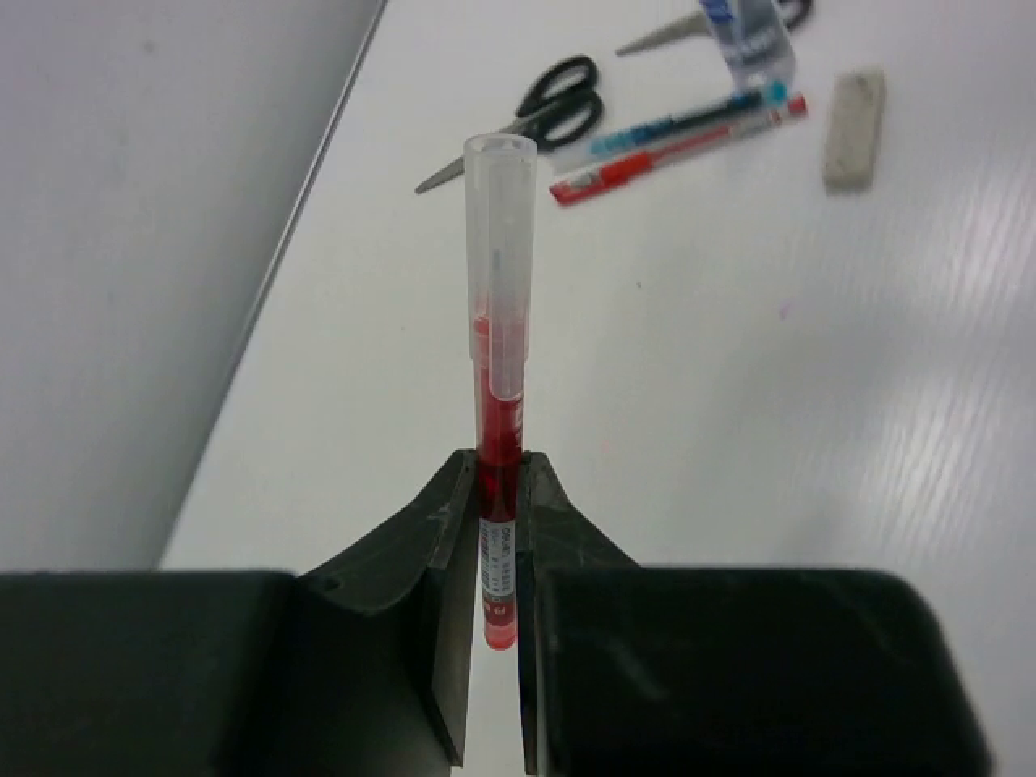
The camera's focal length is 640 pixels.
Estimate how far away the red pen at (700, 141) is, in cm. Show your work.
Physical size ≈ 14.3 cm
Opposite edges: (556, 196), (804, 102)
Size in pixels = √((804 − 556)² + (196 − 102)²) = 265 px
Depth = focal length × physical size ÷ size in pixels = 640 × 14.3 ÷ 265 = 34.5 cm
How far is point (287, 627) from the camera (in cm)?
4.0
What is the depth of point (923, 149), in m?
0.279
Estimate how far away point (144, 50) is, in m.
0.507
